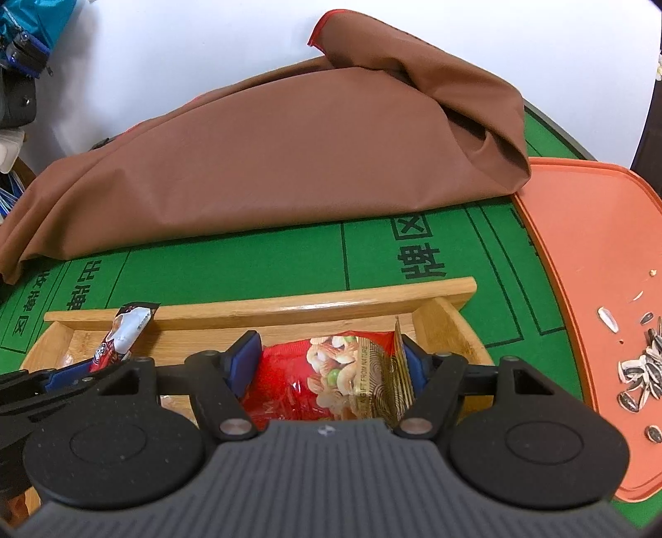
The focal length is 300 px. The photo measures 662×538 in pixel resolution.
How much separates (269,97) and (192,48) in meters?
0.498

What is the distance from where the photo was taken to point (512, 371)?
0.076m

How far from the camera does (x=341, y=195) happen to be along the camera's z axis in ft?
0.870

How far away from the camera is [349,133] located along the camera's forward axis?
0.284 metres

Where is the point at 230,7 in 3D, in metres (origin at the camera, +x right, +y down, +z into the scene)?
(-0.220, -0.584, 0.495)

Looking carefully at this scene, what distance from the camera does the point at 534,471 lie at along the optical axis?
0.036 metres

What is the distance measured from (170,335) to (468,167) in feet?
0.951

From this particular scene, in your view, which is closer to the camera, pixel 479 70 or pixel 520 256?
pixel 520 256

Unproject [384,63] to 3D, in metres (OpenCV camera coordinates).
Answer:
(0.077, -0.267, 0.344)

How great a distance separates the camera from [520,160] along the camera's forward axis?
254mm

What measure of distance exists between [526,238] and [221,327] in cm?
26.3

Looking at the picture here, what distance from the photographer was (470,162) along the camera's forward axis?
0.863ft

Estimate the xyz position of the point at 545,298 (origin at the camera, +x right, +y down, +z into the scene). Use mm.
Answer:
(170, 27, 195)

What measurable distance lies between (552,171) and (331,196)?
0.877 feet

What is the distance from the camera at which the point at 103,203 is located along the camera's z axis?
26.5 cm

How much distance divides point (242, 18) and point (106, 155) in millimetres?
506

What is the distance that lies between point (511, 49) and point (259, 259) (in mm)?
819

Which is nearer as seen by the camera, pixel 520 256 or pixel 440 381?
pixel 440 381

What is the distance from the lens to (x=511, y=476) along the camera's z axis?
0.037 metres

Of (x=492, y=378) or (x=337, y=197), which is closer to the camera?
(x=492, y=378)

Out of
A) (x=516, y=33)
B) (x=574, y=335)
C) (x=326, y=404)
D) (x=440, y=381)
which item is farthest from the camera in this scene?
(x=516, y=33)

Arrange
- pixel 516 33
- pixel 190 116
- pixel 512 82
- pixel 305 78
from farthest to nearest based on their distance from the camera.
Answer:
pixel 512 82 → pixel 516 33 → pixel 305 78 → pixel 190 116

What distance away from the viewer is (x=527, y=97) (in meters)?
0.640
